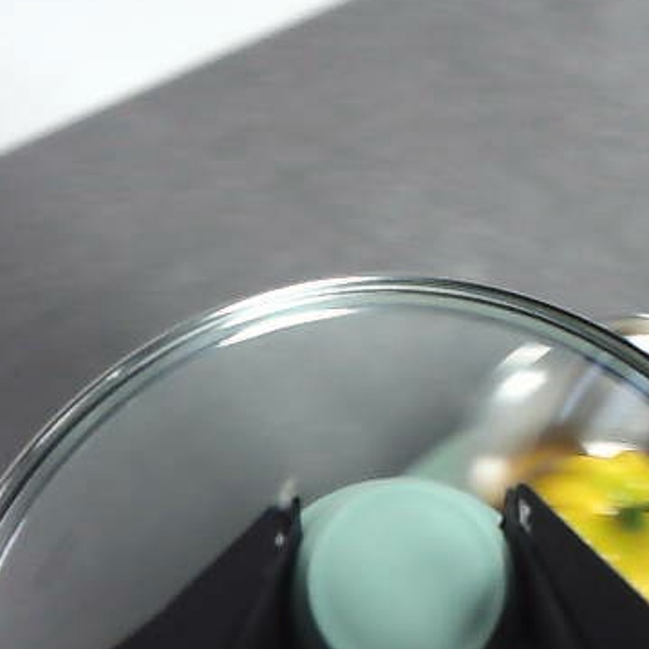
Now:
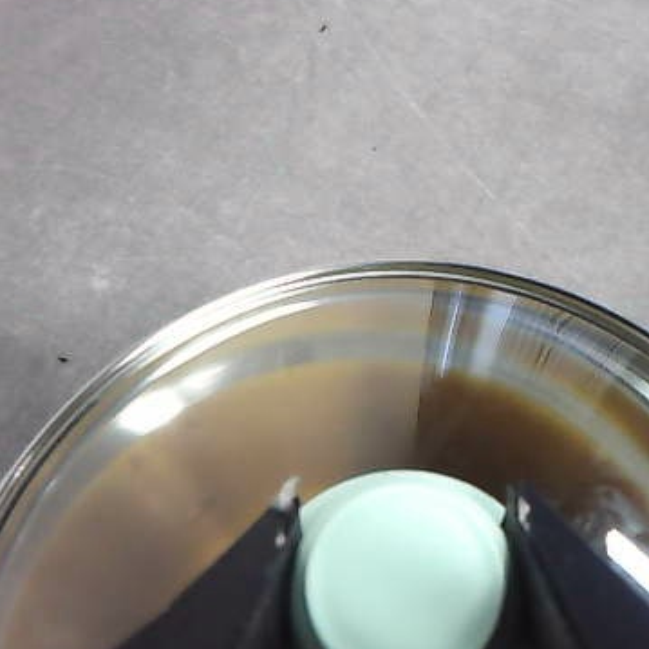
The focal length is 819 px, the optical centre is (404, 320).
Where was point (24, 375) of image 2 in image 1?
hidden
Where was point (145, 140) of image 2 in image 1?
[517, 191]
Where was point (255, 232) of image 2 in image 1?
[579, 274]
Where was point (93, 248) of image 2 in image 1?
[470, 251]
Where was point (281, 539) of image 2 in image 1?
on the gripper
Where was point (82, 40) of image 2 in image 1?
[486, 111]
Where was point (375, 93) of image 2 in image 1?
out of view
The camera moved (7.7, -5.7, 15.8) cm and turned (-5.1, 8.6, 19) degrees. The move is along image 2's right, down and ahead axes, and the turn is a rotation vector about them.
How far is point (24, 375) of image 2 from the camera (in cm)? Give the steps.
Same point in image 1: hidden, so can't triangulate
Depth by eye ≈ 33.1 cm
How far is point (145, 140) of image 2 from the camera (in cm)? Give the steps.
Same point in image 1: (517, 191)
Lens distortion: small
With the camera's turn undone = (517, 191) rotated by (5.1, -8.6, -19) degrees = (336, 107)
Shift in x = 336 − 145 = 191 px
Pixels from centre = 336 − 404 = -68 px
Depth = (focal length × move right − pixels from centre × move ahead) ÷ shift = (819 × 7.7 − (-68) × 15.8) ÷ 191 = (6306.3 − (-1074.4)) ÷ 191 = 7380.7 ÷ 191 = 38.6 cm
